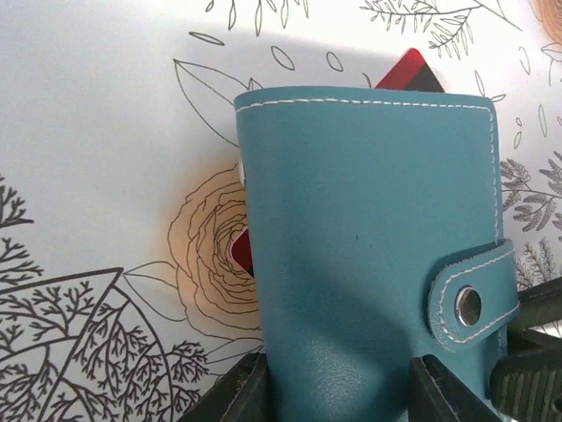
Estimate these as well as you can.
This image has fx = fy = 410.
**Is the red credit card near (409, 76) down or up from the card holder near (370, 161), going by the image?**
Up

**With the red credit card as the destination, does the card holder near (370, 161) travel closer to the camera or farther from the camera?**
Farther

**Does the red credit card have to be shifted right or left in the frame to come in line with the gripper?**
Left

